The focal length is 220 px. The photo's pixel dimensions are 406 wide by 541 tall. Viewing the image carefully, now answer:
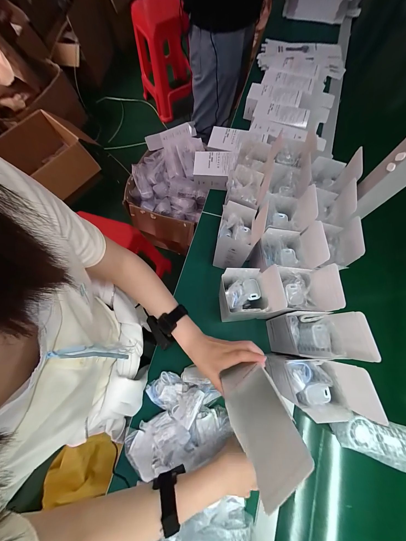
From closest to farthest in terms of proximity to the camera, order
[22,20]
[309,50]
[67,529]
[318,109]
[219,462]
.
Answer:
[67,529], [219,462], [318,109], [309,50], [22,20]

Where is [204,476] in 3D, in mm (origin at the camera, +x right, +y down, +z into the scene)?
(2, 321, 347)

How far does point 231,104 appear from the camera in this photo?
38.77 inches

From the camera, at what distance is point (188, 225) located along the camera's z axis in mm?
1005

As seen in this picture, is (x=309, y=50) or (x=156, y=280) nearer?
(x=156, y=280)

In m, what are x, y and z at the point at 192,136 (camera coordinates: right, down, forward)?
(-0.054, -0.703, 1.117)

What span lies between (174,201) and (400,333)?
101.6 cm

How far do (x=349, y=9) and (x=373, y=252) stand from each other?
97.7cm

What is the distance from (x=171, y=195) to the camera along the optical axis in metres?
1.070

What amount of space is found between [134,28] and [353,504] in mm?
2529

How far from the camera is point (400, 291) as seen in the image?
2.176 ft

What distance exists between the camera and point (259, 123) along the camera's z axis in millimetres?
630

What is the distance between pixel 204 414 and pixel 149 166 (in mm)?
1095

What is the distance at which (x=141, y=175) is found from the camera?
1066 mm

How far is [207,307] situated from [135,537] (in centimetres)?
55.9

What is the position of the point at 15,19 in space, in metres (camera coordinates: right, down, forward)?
(-1.224, -1.640, 1.374)

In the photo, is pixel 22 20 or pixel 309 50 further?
pixel 22 20

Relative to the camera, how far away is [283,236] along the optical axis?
16.29 inches

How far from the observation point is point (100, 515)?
0.931ft

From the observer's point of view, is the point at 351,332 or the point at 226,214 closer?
the point at 351,332

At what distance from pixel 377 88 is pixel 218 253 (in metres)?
1.553

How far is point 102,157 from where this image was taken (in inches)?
58.48

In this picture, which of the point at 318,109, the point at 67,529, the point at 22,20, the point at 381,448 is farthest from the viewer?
the point at 22,20
